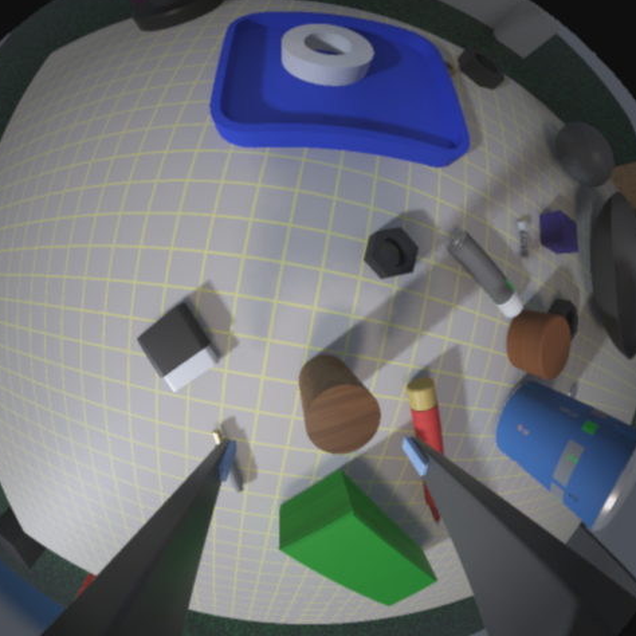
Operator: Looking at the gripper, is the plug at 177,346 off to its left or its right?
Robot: Left.
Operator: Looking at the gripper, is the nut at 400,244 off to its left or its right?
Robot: Right.
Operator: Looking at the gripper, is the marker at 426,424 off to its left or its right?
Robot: Right.
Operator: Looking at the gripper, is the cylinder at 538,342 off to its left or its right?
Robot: Right.
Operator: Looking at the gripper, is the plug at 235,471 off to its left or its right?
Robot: Left.
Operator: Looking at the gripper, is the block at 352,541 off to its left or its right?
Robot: Right.
